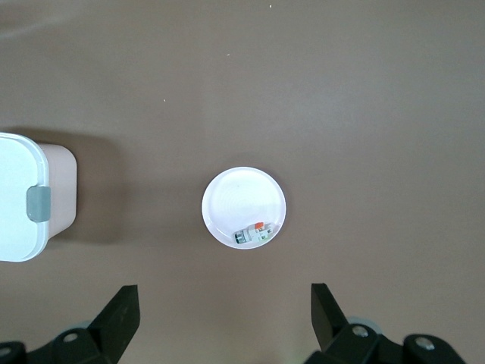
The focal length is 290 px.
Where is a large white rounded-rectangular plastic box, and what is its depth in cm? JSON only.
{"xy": [38, 172], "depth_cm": 51.4}
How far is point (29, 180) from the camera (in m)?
0.514
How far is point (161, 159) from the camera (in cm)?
65.6
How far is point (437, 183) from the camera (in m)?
0.630
